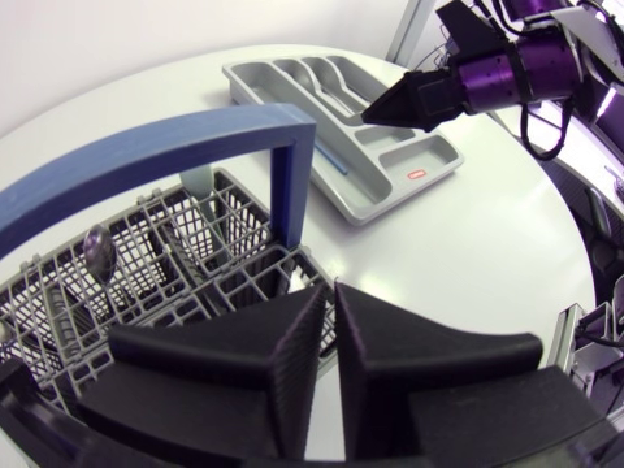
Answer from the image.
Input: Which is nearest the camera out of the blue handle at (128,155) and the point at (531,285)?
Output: The blue handle at (128,155).
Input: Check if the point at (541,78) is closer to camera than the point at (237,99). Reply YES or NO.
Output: YES.
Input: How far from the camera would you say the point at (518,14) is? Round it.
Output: Roughly 14 centimeters.
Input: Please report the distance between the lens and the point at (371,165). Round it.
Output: Roughly 37 centimeters.
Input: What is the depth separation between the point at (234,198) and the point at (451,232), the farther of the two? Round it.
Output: Roughly 19 centimeters.
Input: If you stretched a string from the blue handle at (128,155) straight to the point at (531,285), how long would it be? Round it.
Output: Roughly 49 centimeters.
